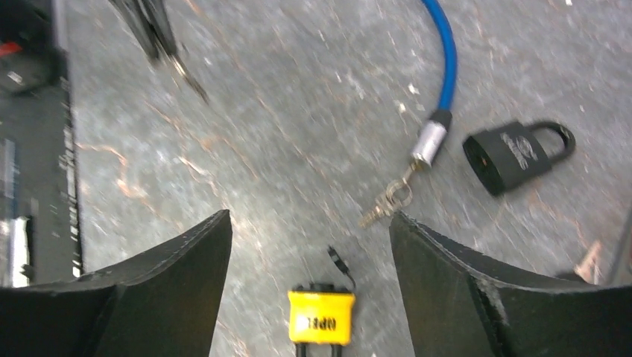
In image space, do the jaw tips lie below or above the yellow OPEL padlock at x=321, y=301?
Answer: In the camera image, the jaw tips are above the yellow OPEL padlock at x=321, y=301.
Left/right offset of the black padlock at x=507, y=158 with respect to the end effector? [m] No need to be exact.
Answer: About 0.16m right.
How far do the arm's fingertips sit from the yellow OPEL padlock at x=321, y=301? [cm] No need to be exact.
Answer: About 11cm.
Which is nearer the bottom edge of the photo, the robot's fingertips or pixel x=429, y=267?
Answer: Pixel x=429, y=267 is nearer the bottom of the photo than the robot's fingertips.
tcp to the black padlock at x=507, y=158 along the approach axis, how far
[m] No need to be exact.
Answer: About 0.10m, forward only.
